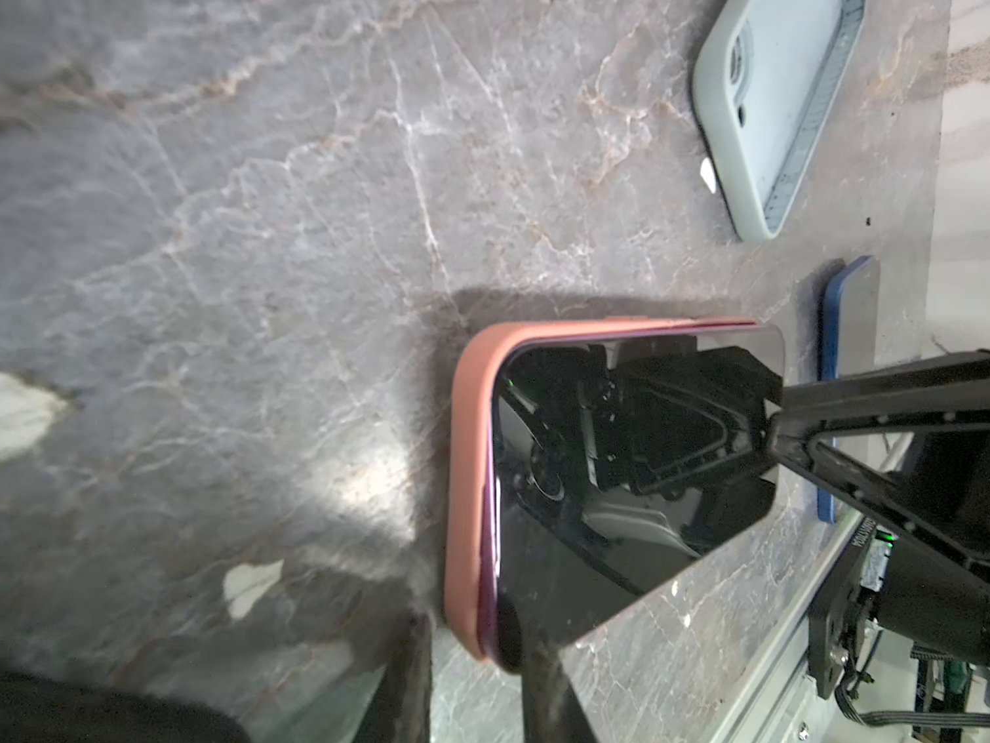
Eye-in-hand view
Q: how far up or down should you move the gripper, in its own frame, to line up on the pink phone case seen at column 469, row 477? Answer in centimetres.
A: up by 3.2
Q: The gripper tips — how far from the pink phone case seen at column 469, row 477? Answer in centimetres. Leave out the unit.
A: 3.4
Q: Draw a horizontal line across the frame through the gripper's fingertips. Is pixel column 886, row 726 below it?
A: yes
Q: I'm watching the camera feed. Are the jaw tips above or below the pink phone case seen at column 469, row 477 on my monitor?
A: below
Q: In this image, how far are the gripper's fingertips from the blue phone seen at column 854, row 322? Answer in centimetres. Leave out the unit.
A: 27.7
